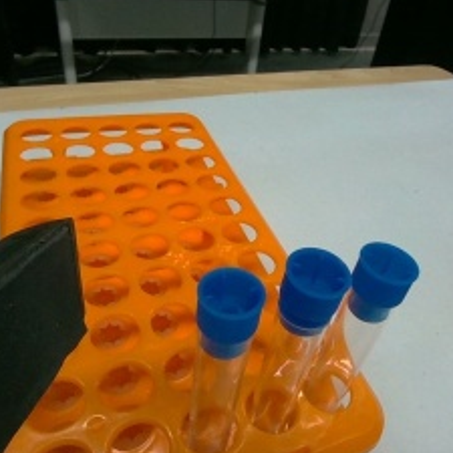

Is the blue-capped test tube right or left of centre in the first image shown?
Right.
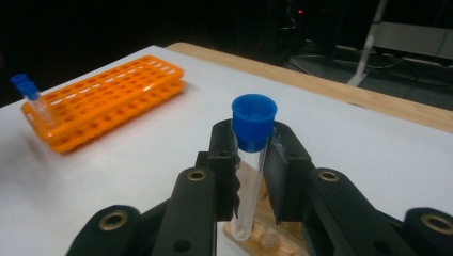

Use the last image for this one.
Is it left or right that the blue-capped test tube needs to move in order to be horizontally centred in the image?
Right.
